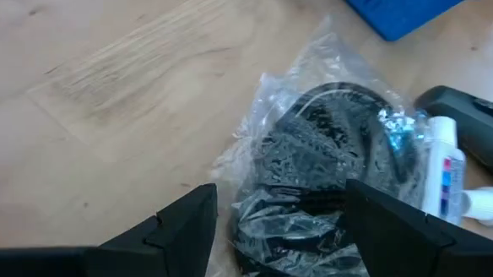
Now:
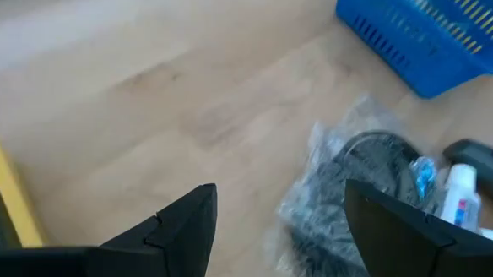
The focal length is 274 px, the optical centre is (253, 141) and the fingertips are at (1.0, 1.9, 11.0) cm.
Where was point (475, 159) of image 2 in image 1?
[456, 109]
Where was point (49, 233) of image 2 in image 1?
out of view
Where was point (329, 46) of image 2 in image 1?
out of view
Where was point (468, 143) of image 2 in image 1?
[444, 91]
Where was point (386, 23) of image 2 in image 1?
out of view
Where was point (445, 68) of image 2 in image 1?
out of view
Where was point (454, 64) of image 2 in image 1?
out of view
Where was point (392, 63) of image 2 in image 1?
out of view
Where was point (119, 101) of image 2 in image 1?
out of view
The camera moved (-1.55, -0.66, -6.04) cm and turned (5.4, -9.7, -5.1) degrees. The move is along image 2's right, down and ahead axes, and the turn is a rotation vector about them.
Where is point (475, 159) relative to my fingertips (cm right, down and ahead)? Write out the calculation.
Same point in image 1: (456, 109)
Lens distortion: small
Without the rotation = (456, 109) rotated by (-5.4, 9.7, 5.1) degrees = (539, 155)
Disparity in x = 539 - 475 = 64 px
Pixels from centre = 539 - 253 = 286 px
Depth = (focal length × move right - pixels from centre × move ahead) / disparity = (274 × (-1.55) - 286 × (-6.04)) / 64 = (-424.7 - (-1727.44)) / 64 = 1302.74 / 64 = 20.4 cm
Right of the camera ≈ 16.7 cm
Down from the camera ≈ 1.3 cm
From the fingertips = (right, down, depth) - fingertips = (16.7, 1.3, 20.4) - (1.0, 1.9, 11.0) = (15.7, -0.6, 9.4) cm
Is that point where the fingertips would close? no
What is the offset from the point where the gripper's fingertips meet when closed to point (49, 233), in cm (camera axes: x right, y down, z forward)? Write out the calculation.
Same point in image 1: out of view, so can't triangulate
Estimated depth ≈ 15.0 cm
Right of the camera ≈ -11.4 cm
Down from the camera ≈ 5.1 cm
From the fingertips = (right, down, depth) - fingertips = (-11.4, 5.1, 15.0) - (1.0, 1.9, 11.0) = (-12.4, 3.2, 4.0) cm
Is that point where the fingertips would close? no
